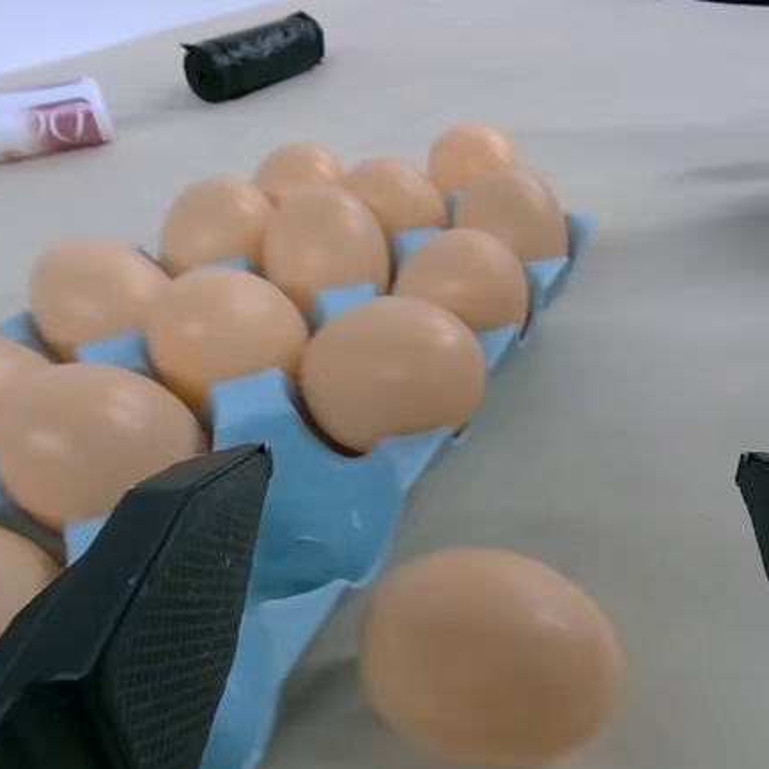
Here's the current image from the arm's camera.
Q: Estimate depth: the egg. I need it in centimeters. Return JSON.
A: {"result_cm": 12.2}
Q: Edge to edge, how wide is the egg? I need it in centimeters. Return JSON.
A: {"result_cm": 4.9}
